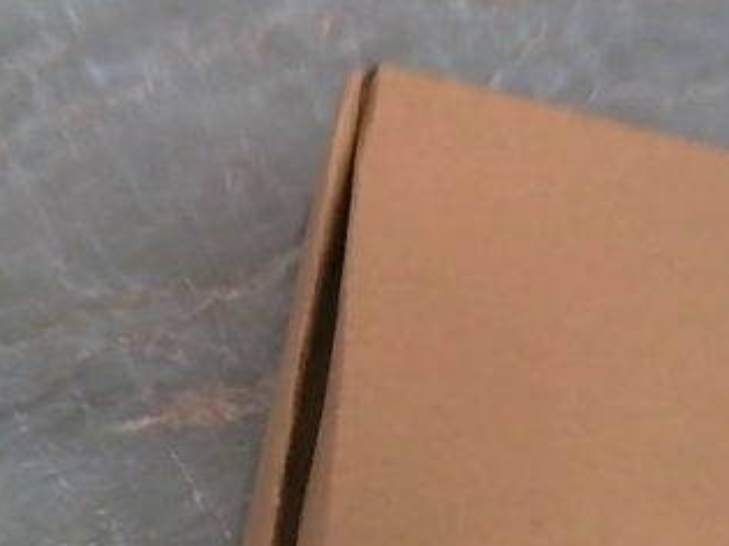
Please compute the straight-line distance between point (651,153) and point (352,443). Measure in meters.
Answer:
The distance is about 0.109 meters.
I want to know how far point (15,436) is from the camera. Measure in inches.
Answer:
Maybe 8.8 inches.
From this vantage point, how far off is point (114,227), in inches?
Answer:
The camera is 9.9 inches from point (114,227).
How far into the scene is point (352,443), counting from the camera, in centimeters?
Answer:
Roughly 18.2 centimeters.
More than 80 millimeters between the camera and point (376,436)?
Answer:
yes
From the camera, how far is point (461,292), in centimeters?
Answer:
20.2 centimeters or so.
